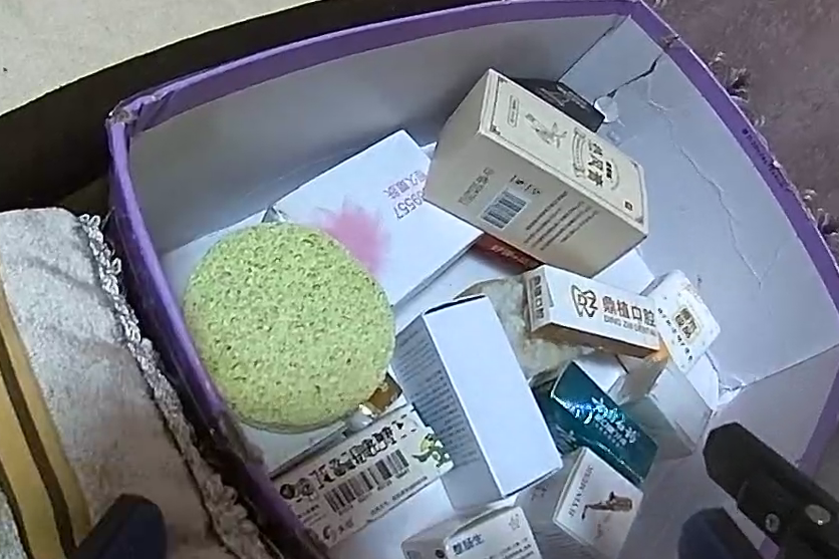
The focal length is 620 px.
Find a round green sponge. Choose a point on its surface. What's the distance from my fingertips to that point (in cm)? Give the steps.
Where the fingertips would meet: at (423, 496), depth ~ 13.1 cm
Round green sponge: at (291, 328), depth ~ 21.4 cm
Ahead = object depth - fingertip depth = 21.4 - 13.1 = 8.3 cm
Right of the fingertips ~ -4.6 cm
Down from the fingertips ~ -3.7 cm
Distance = sqrt(ahead**2 + right**2 + down**2) = sqrt(8.3**2 + (-4.6)**2 + (-3.7)**2) = 10.2 cm
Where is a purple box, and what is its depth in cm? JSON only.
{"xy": [213, 147], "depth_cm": 19.6}
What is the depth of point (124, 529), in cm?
8.6
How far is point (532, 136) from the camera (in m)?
0.257
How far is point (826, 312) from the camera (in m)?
0.311
